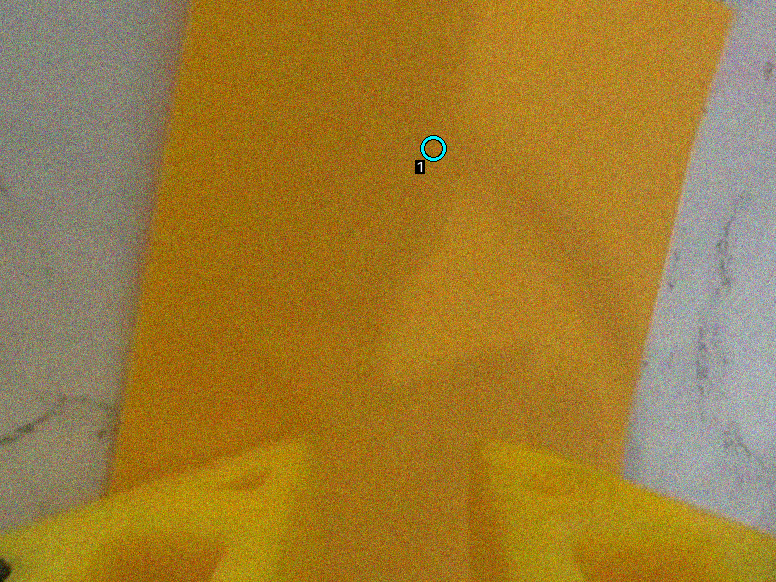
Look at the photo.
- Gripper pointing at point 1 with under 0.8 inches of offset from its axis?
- no
